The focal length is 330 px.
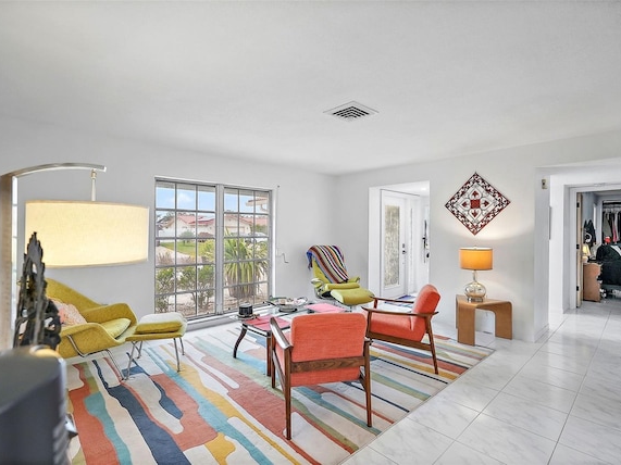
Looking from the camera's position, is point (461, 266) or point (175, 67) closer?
point (175, 67)

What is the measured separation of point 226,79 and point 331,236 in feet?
14.0

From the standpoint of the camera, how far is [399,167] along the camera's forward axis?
5377mm

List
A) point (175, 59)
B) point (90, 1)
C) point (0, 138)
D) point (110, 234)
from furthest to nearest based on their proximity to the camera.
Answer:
1. point (0, 138)
2. point (175, 59)
3. point (90, 1)
4. point (110, 234)

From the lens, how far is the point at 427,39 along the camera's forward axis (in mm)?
1849

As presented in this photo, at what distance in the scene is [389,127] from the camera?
3373 mm

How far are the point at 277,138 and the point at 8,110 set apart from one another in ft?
8.04

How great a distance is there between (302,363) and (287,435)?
1.49ft

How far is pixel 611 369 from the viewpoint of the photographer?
3.19m

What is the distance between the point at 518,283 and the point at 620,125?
196 cm

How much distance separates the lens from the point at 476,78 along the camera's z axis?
230 centimetres

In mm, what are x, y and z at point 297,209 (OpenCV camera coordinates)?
(-220, -400, 5699)

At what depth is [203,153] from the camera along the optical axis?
4546 mm

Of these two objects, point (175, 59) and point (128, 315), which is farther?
point (128, 315)

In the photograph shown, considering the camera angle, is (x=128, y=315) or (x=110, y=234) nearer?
(x=110, y=234)

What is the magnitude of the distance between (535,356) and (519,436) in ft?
5.59

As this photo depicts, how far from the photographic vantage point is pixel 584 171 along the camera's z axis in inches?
165

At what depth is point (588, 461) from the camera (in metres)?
1.96

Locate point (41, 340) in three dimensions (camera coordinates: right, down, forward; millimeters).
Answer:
(-639, 258, 804)

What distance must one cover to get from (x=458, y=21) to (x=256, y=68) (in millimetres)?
1221

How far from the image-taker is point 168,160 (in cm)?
423

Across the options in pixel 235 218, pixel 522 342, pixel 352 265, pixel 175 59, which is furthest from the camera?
pixel 352 265

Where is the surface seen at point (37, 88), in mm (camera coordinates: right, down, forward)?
(-2050, -1083, 2537)
